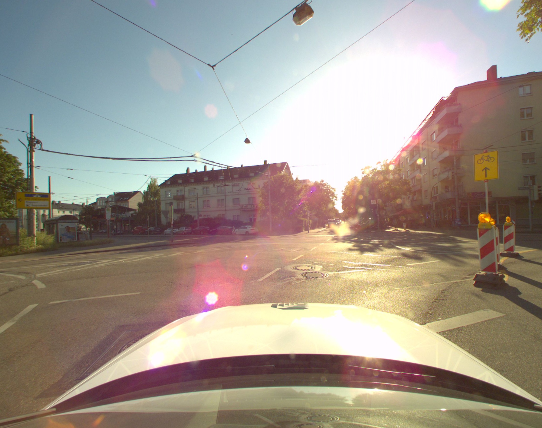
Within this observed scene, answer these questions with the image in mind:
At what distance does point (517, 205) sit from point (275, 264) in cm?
3544

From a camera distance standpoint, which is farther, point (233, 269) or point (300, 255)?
point (300, 255)

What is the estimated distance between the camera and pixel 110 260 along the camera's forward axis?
10.5 metres

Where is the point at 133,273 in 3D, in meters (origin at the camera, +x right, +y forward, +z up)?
(-4.13, 7.09, -1.78)

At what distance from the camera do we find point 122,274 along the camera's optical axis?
704 centimetres

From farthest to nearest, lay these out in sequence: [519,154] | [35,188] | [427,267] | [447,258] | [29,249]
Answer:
1. [35,188]
2. [519,154]
3. [29,249]
4. [447,258]
5. [427,267]

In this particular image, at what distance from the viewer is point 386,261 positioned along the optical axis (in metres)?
7.81

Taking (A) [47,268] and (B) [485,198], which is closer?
(A) [47,268]

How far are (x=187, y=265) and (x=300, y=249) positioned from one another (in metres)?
5.92

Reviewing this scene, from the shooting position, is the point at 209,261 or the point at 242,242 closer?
the point at 209,261

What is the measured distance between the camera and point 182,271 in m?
7.07

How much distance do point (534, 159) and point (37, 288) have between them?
139 feet

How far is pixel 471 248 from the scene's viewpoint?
9.58m

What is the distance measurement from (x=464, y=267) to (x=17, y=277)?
13.3 metres

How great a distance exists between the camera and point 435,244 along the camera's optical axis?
11370 millimetres

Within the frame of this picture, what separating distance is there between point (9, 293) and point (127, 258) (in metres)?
5.76

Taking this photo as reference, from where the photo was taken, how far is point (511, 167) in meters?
25.4

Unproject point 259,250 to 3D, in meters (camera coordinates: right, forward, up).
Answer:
(-0.57, 11.93, -1.91)

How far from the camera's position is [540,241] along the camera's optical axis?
10.9 metres

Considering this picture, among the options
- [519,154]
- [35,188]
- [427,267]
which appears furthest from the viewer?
[35,188]

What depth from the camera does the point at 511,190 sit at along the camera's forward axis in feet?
83.0

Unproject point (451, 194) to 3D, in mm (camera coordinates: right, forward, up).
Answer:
(23042, 27190, 2432)

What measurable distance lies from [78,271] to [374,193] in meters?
33.2
